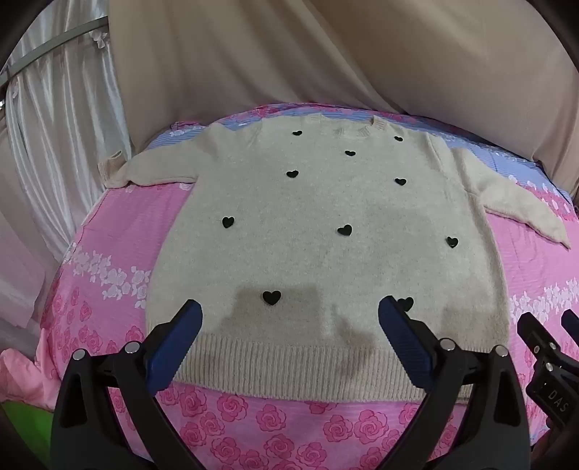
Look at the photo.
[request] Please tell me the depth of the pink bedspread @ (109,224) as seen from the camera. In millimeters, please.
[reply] About 363 mm.
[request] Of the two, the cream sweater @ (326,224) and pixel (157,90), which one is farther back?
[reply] Pixel (157,90).
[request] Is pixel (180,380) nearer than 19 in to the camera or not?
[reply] Yes.
